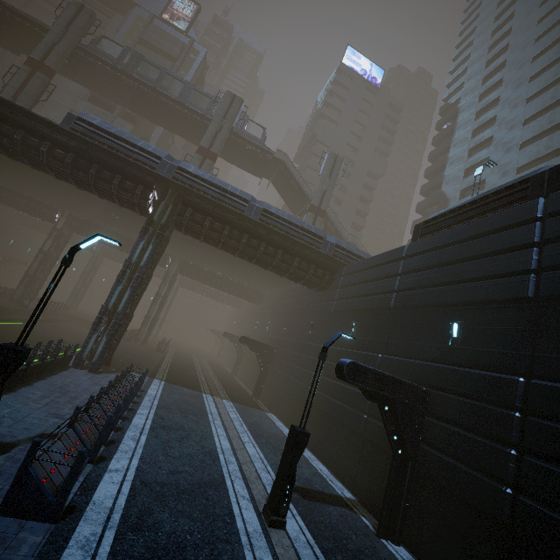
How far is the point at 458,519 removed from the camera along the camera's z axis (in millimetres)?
7969

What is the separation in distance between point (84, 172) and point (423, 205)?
3843 centimetres

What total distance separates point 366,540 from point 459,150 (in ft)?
139

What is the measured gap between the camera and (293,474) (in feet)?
25.8

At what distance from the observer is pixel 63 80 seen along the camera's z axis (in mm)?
42688

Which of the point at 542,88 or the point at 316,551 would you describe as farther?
the point at 542,88

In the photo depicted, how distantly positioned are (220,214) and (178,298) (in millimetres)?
55770

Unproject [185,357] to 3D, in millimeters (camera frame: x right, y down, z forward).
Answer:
(-12853, 10483, 37906)

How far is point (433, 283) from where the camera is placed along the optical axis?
1204 cm

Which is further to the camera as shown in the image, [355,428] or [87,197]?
[87,197]

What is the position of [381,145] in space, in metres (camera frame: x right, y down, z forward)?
(20.96, -27.85, 58.06)

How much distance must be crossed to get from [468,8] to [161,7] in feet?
177

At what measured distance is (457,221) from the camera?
12.8 meters

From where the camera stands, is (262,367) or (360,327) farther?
(262,367)

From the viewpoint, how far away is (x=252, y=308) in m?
44.8

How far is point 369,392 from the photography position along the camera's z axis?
9.55 meters

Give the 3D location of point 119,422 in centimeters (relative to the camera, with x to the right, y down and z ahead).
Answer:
(-608, 538, 1060)

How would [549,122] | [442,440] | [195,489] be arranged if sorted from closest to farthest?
[195,489] < [442,440] < [549,122]

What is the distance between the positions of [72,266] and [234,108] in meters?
58.0

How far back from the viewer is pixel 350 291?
1827cm

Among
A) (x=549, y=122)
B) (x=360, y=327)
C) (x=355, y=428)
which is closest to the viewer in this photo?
(x=355, y=428)

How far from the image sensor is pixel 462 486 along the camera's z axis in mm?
8016

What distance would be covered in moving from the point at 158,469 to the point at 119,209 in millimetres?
24696
